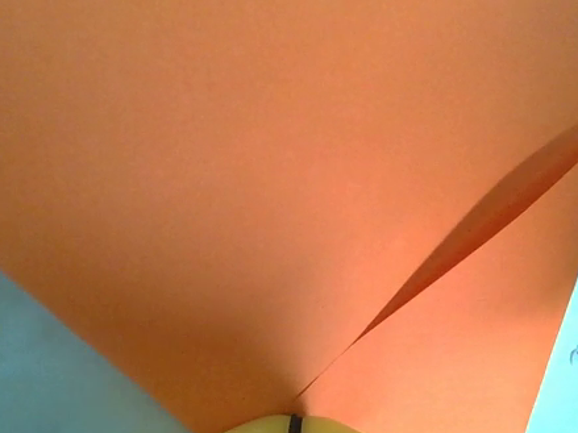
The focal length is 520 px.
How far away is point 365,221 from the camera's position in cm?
8.5

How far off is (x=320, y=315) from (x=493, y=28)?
55 mm

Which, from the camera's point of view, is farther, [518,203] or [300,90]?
[518,203]

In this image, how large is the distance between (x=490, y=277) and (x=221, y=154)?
61 mm

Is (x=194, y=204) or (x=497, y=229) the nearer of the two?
(x=194, y=204)

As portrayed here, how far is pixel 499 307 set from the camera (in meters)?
0.10

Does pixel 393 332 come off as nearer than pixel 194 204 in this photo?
No

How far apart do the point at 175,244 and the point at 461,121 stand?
5.1 cm

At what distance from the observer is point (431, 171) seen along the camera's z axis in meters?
0.09

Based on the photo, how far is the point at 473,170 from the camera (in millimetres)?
92

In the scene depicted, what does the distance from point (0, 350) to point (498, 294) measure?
8.9cm

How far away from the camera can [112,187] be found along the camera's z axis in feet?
0.22

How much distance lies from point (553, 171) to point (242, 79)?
66 millimetres

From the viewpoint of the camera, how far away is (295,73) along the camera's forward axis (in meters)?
0.07

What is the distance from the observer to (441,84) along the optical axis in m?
0.09

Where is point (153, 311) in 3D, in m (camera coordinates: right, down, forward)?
(-0.020, 0.014, 0.074)

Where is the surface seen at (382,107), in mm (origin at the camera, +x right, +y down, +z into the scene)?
(14, -17, 81)

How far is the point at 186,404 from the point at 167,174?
0.04 m

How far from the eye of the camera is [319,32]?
74 mm

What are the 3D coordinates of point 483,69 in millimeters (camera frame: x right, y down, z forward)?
(32, -24, 87)

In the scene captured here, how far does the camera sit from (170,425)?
8.0 centimetres
